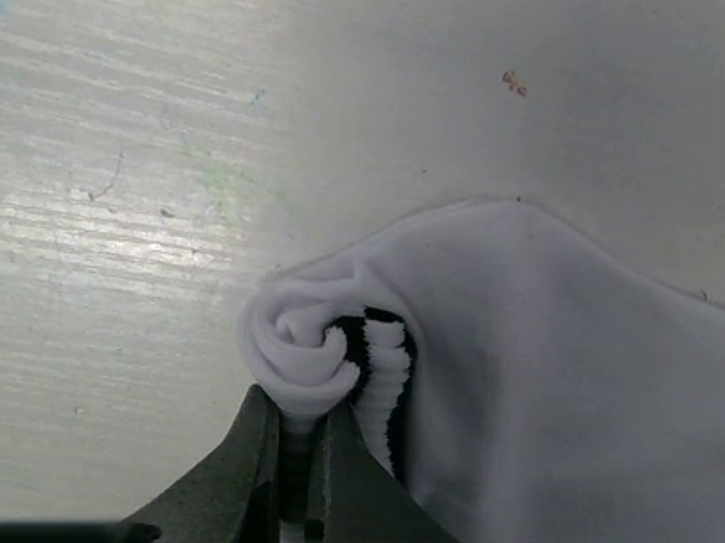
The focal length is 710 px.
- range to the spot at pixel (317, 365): 14.0cm
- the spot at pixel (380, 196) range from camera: 15.2cm
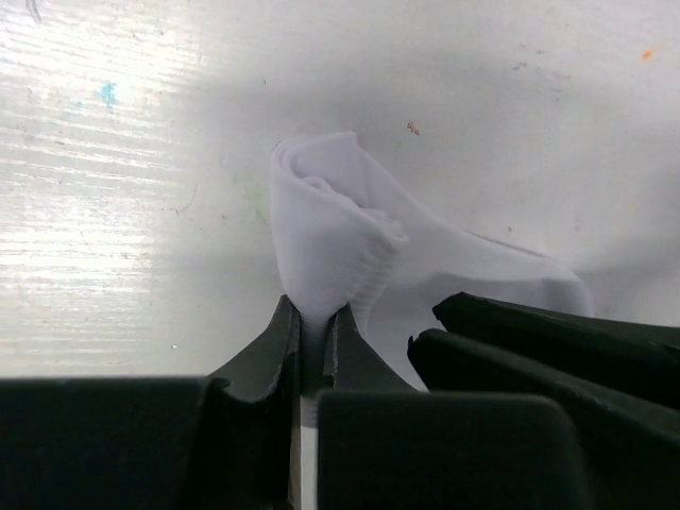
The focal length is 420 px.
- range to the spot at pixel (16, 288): 14.1cm
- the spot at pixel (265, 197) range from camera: 15.2cm
